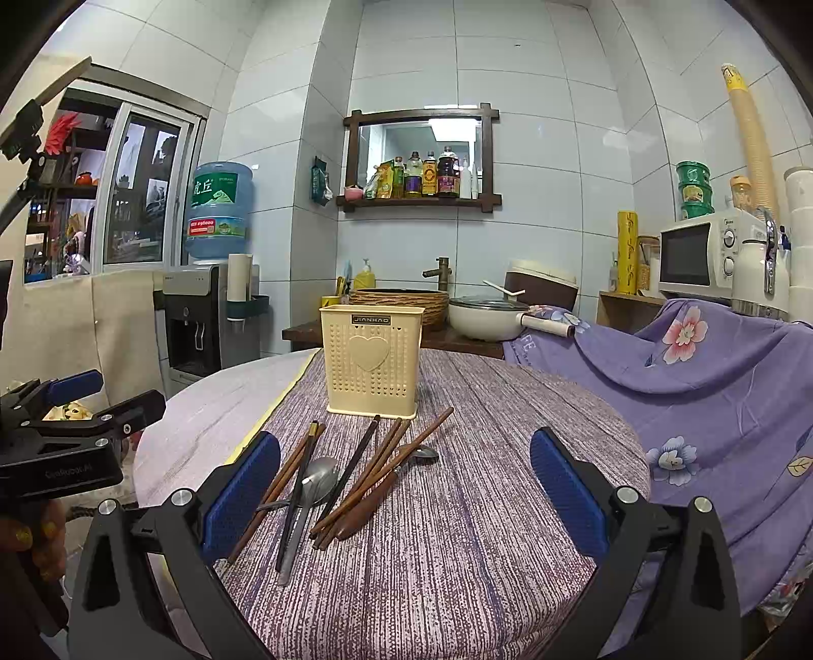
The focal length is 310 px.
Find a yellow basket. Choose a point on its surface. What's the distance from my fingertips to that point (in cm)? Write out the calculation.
Where the fingertips would meet: pixel (408, 428), depth ≈ 12.9 cm
Yellow basket: pixel (371, 342), depth ≈ 41.9 cm
Forward = object depth - fingertip depth = 41.9 - 12.9 = 29.0 cm
Right of the fingertips ≈ -4.8 cm
Down from the fingertips ≈ -3.7 cm
Distance = √(forward² + right² + down²) = √(29.0² + (-4.8)² + (-3.7)²) = 29.6 cm
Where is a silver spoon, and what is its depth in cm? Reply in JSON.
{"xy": [323, 470], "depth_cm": 27.6}
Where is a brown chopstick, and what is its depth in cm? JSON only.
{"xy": [410, 448], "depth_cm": 32.0}
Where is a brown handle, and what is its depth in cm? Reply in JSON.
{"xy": [362, 512], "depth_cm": 23.3}
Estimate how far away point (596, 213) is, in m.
1.180
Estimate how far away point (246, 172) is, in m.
0.977
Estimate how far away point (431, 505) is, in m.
0.257
